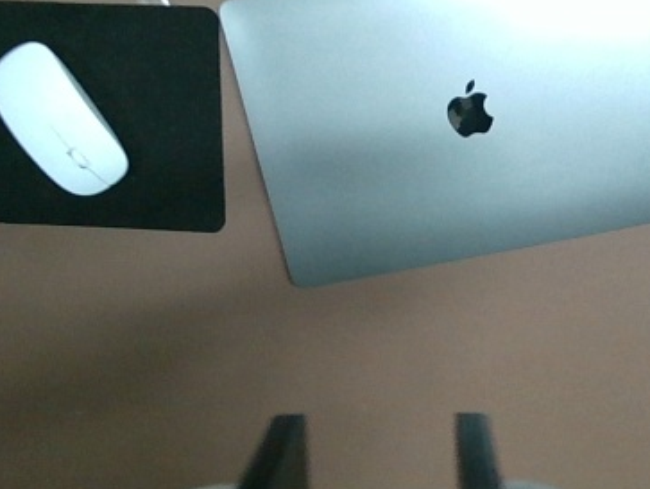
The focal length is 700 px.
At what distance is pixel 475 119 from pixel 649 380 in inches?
9.52

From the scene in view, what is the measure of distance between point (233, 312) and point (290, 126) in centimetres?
15.2

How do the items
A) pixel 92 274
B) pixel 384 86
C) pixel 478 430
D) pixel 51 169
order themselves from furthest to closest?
pixel 92 274
pixel 51 169
pixel 384 86
pixel 478 430

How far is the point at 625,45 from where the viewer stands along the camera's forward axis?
43.6cm

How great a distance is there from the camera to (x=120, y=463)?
0.605 metres

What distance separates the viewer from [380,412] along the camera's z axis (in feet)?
1.813

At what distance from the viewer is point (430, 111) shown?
471 millimetres

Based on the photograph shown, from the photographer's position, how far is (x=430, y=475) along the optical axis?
563 mm

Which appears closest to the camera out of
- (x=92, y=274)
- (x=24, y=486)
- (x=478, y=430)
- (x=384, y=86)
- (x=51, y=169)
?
(x=478, y=430)

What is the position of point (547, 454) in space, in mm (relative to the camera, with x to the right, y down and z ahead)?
(175, 165, 541)

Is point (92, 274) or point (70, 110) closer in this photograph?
point (70, 110)

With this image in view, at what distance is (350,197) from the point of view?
500 millimetres

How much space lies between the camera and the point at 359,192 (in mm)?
497

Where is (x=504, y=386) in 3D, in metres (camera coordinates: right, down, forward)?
(0.138, 0.109, 0.529)

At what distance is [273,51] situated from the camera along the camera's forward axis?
47.8cm

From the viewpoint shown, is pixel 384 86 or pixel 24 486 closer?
pixel 384 86

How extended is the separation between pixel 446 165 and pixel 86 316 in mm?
301

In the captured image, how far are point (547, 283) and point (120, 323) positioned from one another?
0.326 metres

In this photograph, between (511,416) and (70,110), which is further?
(511,416)

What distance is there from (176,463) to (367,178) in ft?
0.940

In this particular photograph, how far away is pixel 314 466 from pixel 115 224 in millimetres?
245

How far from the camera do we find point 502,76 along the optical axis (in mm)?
456

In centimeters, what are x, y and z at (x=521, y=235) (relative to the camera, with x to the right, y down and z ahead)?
(14.2, -0.6, 48.8)
